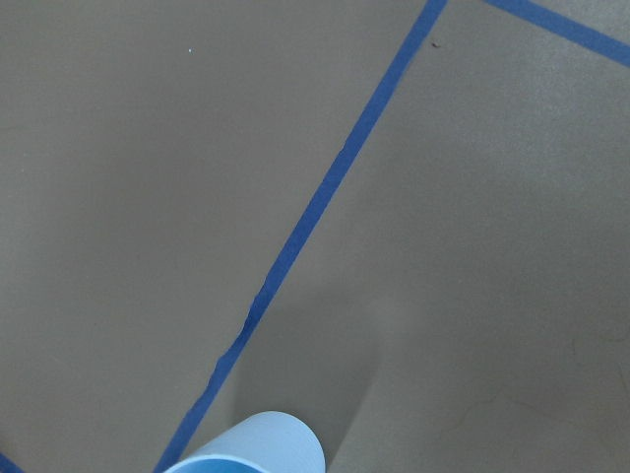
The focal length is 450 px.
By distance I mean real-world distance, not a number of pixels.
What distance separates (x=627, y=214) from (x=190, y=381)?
26.0 centimetres

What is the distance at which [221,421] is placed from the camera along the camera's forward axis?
0.271m

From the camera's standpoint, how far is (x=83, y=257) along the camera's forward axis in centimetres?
29.1

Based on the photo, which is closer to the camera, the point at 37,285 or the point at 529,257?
the point at 529,257

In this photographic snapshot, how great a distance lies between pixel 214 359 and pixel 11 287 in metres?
0.149

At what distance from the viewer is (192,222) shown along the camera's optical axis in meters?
0.277

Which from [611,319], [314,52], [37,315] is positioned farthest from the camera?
[37,315]

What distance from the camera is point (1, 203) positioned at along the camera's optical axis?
30.3cm

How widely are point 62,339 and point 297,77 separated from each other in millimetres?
223

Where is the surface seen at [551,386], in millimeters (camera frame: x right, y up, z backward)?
(124, -80, -238)

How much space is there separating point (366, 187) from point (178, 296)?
13.1 centimetres

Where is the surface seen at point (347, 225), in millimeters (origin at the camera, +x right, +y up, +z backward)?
(19, 6, -260)

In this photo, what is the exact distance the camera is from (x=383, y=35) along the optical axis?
259 mm

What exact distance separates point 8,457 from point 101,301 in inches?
4.93

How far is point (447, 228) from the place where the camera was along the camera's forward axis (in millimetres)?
250

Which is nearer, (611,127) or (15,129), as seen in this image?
(611,127)

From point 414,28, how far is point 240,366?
219mm

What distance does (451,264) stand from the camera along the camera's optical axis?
0.817 feet

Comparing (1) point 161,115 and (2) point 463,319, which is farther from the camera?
(1) point 161,115

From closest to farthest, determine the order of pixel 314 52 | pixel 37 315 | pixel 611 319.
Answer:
pixel 611 319
pixel 314 52
pixel 37 315

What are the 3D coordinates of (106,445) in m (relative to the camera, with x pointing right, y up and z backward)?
(-0.131, -0.132, -0.284)

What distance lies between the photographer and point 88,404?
288mm

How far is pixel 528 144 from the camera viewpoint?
24.3 cm
